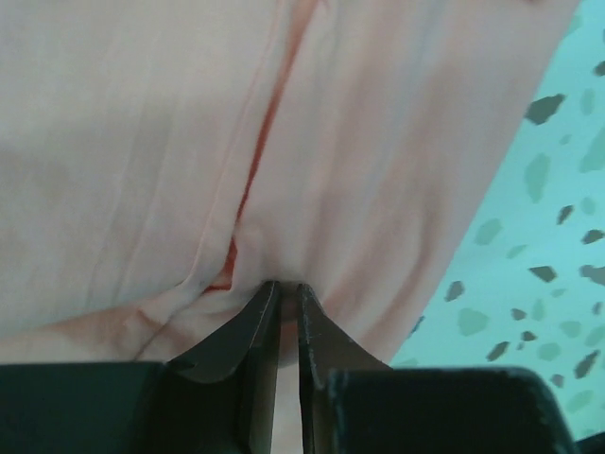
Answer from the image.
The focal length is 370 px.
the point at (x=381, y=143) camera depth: 14.8 cm
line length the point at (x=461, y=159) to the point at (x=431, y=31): 5.3 cm
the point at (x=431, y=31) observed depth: 13.8 cm
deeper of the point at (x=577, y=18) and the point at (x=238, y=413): the point at (x=577, y=18)
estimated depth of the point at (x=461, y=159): 15.8 cm
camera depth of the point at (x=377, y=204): 15.8 cm
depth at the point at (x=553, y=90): 15.3 cm
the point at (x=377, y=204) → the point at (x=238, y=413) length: 11.2 cm
